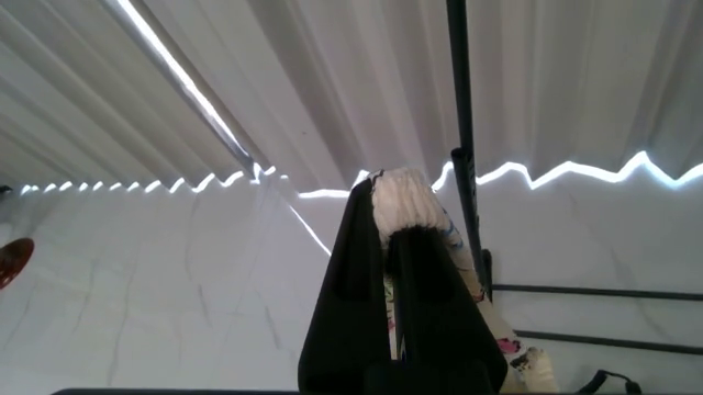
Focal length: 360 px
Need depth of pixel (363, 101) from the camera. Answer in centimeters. 122.6 cm
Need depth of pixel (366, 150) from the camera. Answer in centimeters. 145.0 cm
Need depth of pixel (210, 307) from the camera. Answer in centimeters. 142.6 cm
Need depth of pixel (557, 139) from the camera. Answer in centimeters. 116.9 cm
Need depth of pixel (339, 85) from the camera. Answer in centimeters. 117.9 cm
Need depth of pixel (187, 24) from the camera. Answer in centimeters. 106.4 cm
